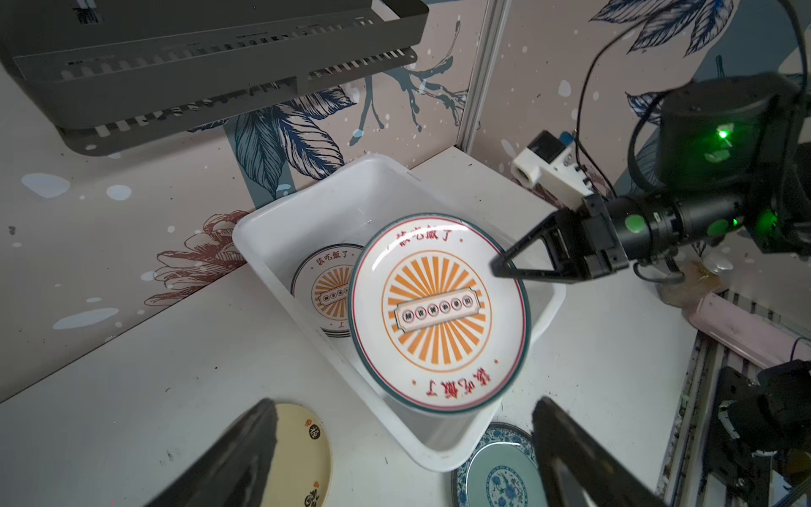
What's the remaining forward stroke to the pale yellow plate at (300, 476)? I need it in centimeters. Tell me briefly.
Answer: Approximately 14.6 centimeters.
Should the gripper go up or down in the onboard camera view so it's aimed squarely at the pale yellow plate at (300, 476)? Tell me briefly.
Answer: Down.
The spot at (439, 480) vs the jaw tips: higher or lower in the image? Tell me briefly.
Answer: In the image, the spot at (439, 480) appears lower than the jaw tips.
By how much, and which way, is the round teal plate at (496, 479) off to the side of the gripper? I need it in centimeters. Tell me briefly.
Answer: 12.9 centimeters right, approximately.
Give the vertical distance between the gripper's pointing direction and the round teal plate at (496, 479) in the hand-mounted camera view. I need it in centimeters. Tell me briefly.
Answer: Around 34.6 centimeters down, I think.
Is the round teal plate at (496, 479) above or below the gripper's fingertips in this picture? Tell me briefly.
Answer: The round teal plate at (496, 479) appears below the gripper's fingertips in the picture.
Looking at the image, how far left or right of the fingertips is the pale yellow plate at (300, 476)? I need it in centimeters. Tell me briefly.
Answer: Close to 13.1 centimeters left.
